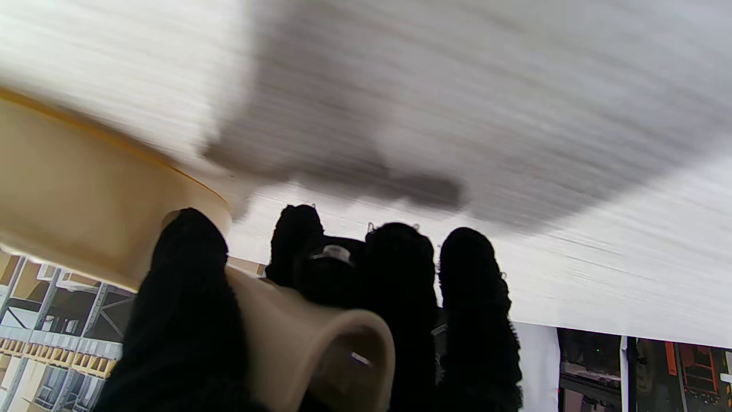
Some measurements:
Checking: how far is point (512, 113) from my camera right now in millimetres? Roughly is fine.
61
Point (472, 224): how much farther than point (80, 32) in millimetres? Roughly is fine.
60
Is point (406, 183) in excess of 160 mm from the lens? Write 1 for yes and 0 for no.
0
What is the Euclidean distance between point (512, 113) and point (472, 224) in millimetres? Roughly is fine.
74
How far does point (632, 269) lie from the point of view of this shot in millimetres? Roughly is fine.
135
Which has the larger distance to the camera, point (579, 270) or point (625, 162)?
point (579, 270)
